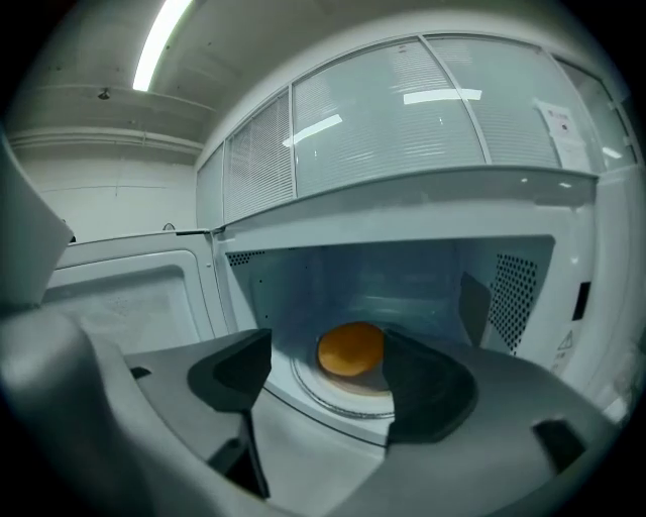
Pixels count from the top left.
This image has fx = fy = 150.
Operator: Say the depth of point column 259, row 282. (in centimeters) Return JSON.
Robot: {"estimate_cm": 22.4}
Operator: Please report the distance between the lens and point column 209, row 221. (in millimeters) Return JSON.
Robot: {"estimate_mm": 1687}
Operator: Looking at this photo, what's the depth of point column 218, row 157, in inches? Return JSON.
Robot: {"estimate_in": 57.7}
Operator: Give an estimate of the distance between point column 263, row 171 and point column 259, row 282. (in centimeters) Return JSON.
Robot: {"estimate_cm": 118.0}
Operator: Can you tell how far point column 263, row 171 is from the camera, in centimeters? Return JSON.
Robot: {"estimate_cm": 107.9}
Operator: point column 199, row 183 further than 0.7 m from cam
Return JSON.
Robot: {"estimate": true}
